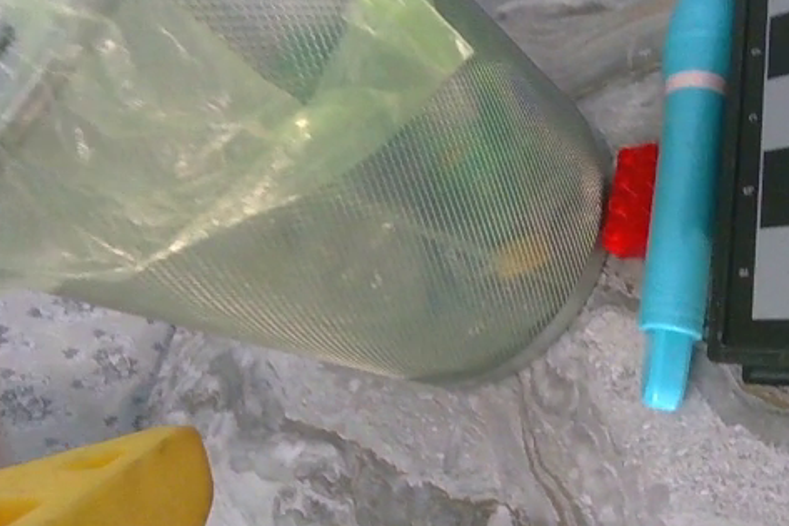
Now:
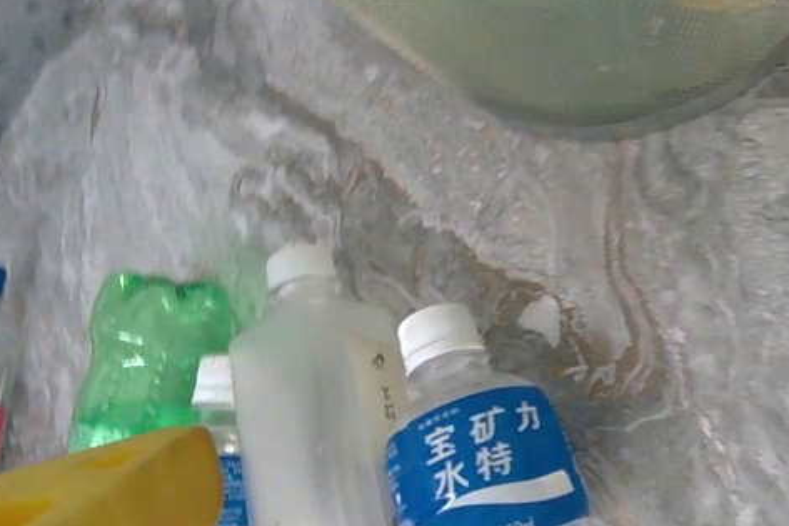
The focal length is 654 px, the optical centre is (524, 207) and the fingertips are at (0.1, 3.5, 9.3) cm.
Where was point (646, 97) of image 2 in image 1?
[512, 339]
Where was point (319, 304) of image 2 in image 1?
out of view
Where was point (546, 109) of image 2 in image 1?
[457, 370]
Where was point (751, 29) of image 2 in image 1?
[551, 276]
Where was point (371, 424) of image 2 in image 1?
out of view
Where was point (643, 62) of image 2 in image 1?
[496, 318]
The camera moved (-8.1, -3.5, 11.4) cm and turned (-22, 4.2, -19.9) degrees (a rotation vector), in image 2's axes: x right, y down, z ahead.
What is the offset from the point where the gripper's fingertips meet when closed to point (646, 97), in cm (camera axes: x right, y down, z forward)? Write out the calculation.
In image 1: (512, 339)
Lens distortion: small
Corrected for the turn = (512, 339) rotated by (22, -4.2, 19.9) degrees = (464, 69)
Parallax in x = 464 − 646 = -182 px
Pixels from centre = 464 − 524 = -60 px
Depth = (focal length × move right − pixels from centre × move ahead) / parallax = (654 × (-8.1) − (-60) × 11.4) / (-182) = (-5297.4 − (-684)) / (-182) = -4613.4 / (-182) = 25.3 cm
Right of the camera = (x − centre x) × depth / focal length = (646 − 524) × 25.3 / 654 = 4.7 cm
Down from the camera = (y − centre y) × depth / focal length = (97 − 207) × 25.3 / 654 = -4.3 cm
Offset = (right, down, depth) − fingertips = (4.7, -4.3, 25.3) − (0.1, 3.5, 9.3) = (4.6, -7.8, 16.0) cm
Is that point where the fingertips would close? no
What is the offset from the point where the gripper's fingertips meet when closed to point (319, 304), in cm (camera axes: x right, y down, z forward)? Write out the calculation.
In image 1: out of view, so can't triangulate
Estimated depth ≈ 27.3 cm
Right of the camera = (x − centre x) × depth / focal length = (319 − 524) × 27.3 / 654 = -8.6 cm
Down from the camera = (y − centre y) × depth / focal length = (304 − 207) × 27.3 / 654 = 4.0 cm
Offset = (right, down, depth) − fingertips = (-8.6, 4.0, 27.3) − (0.1, 3.5, 9.3) = (-8.7, 0.5, 18.0) cm
Is that point where the fingertips would close? no
